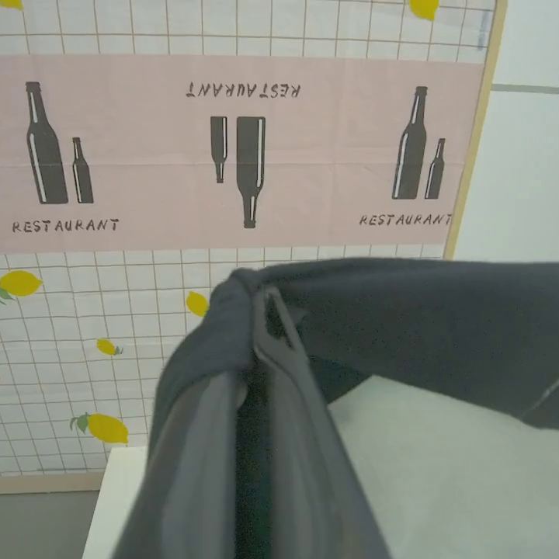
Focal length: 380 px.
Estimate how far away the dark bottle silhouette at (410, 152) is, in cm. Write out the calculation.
Real size ≈ 18.3 cm
Endpoints: (403, 199), (422, 86)
Apparent size = sqrt((422 - 403)^2 + (199 - 86)^2) = 115 px
Distance from the camera = focal length * real size / apparent size = 380 * 18.3 / 115 = 60.5 cm
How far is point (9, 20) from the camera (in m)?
0.519
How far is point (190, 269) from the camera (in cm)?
69.7
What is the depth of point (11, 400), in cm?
78.4
